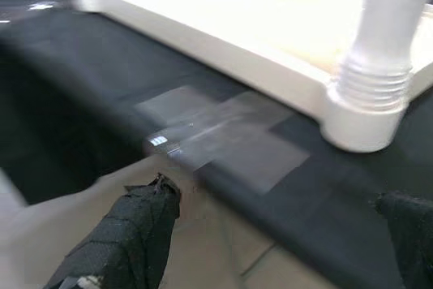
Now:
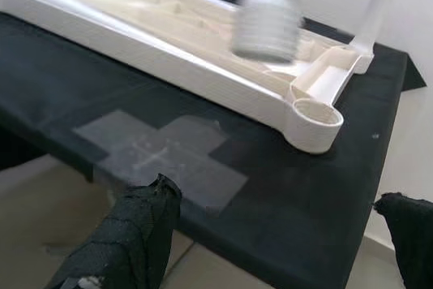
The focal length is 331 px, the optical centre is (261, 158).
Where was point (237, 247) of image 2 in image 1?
[283, 229]
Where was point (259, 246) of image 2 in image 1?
[309, 230]
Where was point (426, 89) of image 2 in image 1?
out of view
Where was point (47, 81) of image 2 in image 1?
[126, 62]
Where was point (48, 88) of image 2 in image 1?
[125, 68]
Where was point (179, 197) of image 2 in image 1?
on the gripper
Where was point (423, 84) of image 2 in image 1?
out of view
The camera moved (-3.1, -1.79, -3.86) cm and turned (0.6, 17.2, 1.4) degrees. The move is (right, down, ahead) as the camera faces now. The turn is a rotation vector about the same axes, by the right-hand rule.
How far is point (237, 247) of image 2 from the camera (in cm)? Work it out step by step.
Match in image 1: (283, 229)
Lens distortion: small
Without the rotation = (283, 229) rotated by (-0.6, -17.2, -1.4) degrees = (184, 235)
Disparity in x = 184 - 237 = -53 px
Pixels from centre = 184 - 261 = -77 px
Depth = (focal length · move right - pixels from centre · move ahead) / disparity = (331 · (-3.1) - (-77) · (-3.86)) / (-53) = (-1026.1 - 297.22) / (-53) = -1323.32 / (-53) = 25.0 cm
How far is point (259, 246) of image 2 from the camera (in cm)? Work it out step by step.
Match in image 1: (309, 230)
Lens distortion: small
Without the rotation = (309, 230) rotated by (-0.6, -17.2, -1.4) degrees = (211, 234)
Disparity in x = 211 - 259 = -48 px
Pixels from centre = 211 - 261 = -50 px
Depth = (focal length · move right - pixels from centre · move ahead) / disparity = (331 · (-3.1) - (-50) · (-3.86)) / (-48) = (-1026.1 - 193) / (-48) = -1219.1 / (-48) = 25.4 cm
